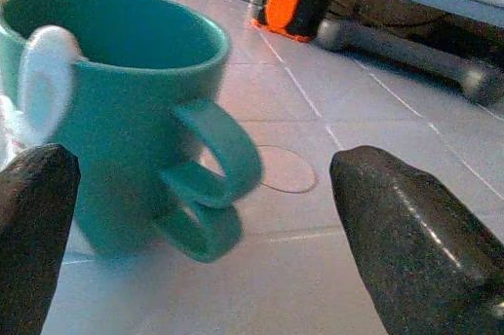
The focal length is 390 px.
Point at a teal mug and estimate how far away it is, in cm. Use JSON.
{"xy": [128, 101], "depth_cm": 11.6}
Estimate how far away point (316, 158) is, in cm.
25.5
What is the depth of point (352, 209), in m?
0.087
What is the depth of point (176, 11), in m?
0.170
